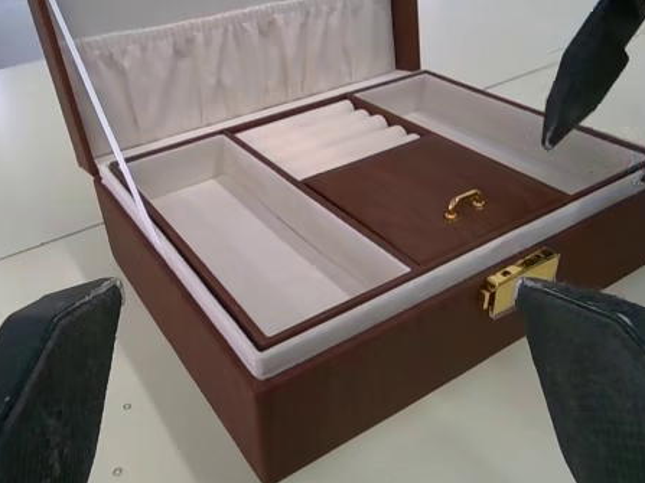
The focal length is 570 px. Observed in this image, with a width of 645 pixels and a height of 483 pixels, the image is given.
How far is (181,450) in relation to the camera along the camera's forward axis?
207 millimetres

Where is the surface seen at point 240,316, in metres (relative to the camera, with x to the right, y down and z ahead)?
(-0.026, 0.024, 0.179)

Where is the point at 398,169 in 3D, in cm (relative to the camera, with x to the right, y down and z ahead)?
(3.4, -3.3, 26.0)

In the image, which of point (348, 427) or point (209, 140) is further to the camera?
point (209, 140)

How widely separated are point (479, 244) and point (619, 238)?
0.09 m

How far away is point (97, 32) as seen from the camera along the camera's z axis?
278 millimetres

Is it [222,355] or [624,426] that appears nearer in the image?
[624,426]

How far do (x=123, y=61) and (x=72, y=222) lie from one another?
0.359 feet

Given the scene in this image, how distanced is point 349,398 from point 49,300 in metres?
0.14

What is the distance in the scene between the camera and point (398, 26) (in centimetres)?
37.9

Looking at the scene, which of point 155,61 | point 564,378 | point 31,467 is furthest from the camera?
point 155,61

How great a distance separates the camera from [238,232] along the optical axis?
26.7cm

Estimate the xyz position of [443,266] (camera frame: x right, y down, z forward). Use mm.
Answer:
(42, 8, 204)

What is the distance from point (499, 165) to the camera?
0.856ft

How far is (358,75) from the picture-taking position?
1.230ft

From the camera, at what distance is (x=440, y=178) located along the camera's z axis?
25.1cm

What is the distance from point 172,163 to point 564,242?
0.605 ft

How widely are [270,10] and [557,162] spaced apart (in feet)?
0.59

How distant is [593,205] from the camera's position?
24.3 cm

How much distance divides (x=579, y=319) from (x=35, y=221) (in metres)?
0.34

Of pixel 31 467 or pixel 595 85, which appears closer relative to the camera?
pixel 31 467

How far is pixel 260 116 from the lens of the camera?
334mm

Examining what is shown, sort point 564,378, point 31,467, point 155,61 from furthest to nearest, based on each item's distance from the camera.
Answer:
point 155,61 → point 564,378 → point 31,467
